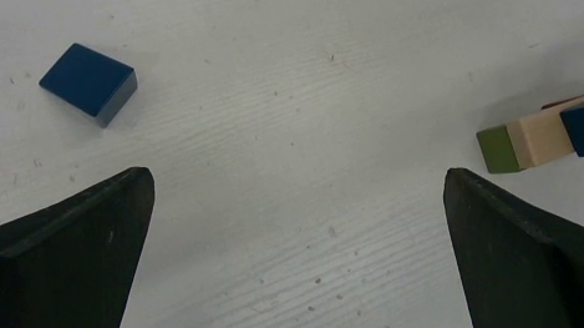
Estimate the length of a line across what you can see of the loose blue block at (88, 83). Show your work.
True size: about 3.0 cm
Endpoints: (73, 106), (106, 57)
Size in pixels = sqrt((106 - 73)^2 + (106 - 57)^2) = 59 px
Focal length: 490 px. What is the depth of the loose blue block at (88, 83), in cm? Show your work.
Distance from the camera = focal length * true size / size in pixels = 490 * 3.0 / 59 = 24.9 cm
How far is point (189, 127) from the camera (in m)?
0.27
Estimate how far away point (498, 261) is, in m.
0.11
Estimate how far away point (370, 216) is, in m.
0.30
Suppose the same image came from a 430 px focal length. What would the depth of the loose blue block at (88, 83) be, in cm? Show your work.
Distance from the camera = focal length * true size / size in pixels = 430 * 3.0 / 59 = 21.9 cm
